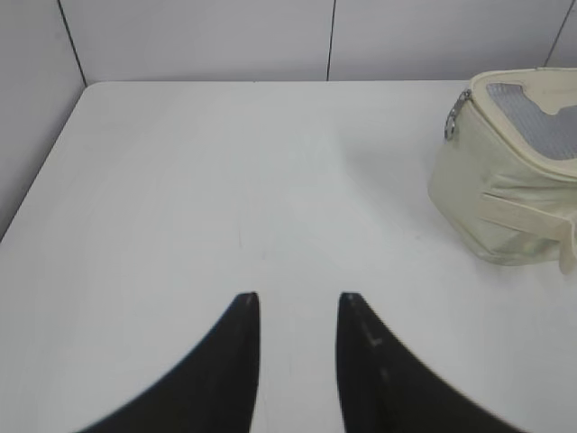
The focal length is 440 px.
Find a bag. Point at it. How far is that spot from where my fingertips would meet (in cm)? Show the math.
Where the fingertips would meet: pixel (298, 332), depth ≈ 12.0 cm
Bag: pixel (506, 190), depth ≈ 40.0 cm
Forward = object depth - fingertip depth = 40.0 - 12.0 = 28.0 cm
Right of the fingertips ≈ 19.2 cm
Down from the fingertips ≈ -4.5 cm
Distance = √(forward² + right² + down²) = √(28.0² + 19.2² + (-4.5)²) = 34.2 cm
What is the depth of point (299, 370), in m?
0.372
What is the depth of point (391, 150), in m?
0.596
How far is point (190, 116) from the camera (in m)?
0.650
